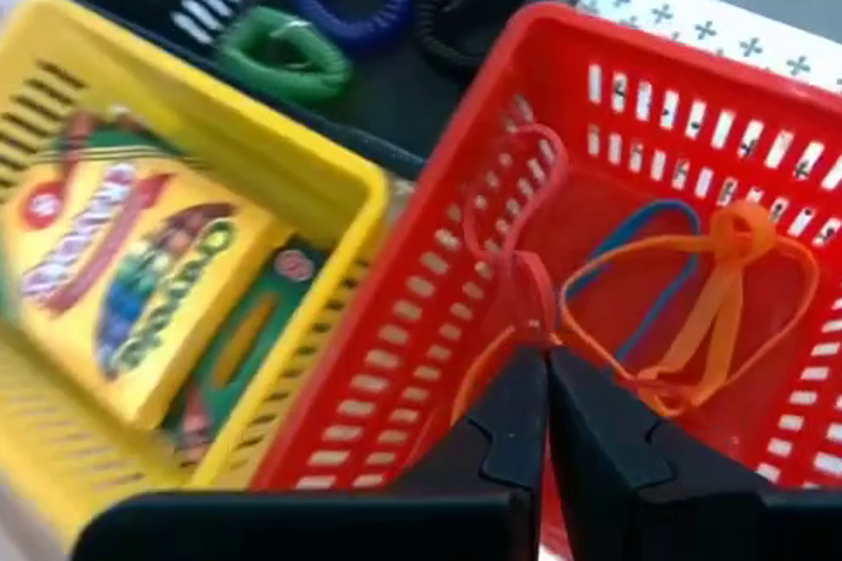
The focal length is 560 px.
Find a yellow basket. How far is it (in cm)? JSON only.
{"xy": [66, 63], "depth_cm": 18.9}
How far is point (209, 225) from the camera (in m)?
0.168
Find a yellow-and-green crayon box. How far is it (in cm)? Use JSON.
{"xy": [116, 259], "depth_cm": 17.0}
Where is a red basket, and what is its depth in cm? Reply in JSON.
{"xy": [680, 123], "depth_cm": 14.4}
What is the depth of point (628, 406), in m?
0.079
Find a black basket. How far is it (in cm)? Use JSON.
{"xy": [385, 119], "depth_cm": 20.3}
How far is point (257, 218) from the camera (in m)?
0.167
